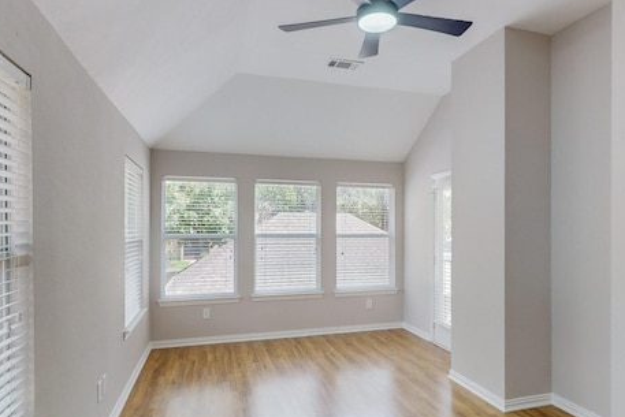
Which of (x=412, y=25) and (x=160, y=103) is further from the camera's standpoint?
(x=160, y=103)

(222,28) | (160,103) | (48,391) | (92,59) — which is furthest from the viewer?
(160,103)

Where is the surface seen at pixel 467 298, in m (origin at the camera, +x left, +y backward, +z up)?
(-1.39, -3.44, -0.82)

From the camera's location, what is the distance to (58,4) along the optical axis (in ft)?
5.70

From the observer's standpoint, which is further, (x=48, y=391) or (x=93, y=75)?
(x=93, y=75)

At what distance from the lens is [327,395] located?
3.29 m

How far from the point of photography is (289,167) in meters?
5.21

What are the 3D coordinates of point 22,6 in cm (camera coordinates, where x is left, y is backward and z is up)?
(112, -158, 78)

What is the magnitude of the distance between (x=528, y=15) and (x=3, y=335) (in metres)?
3.65

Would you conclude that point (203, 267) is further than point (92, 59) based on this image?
Yes

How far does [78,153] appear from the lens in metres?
2.22

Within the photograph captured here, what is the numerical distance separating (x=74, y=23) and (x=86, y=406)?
2048 mm

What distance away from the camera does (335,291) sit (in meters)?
5.29

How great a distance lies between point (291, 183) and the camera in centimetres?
524

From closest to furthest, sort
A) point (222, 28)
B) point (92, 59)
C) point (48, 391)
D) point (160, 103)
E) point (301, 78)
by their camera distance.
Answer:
point (48, 391) → point (92, 59) → point (222, 28) → point (160, 103) → point (301, 78)

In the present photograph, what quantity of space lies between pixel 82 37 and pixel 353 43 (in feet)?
6.89

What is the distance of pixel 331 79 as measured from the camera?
14.1ft

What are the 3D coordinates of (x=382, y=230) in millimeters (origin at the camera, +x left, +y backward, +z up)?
(-1012, -5595, -325)

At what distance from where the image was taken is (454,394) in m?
3.29

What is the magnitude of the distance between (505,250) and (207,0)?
9.03 feet

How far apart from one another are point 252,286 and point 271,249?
21.1 inches

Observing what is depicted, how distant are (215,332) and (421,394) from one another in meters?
2.66

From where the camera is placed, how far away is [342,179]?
539 cm
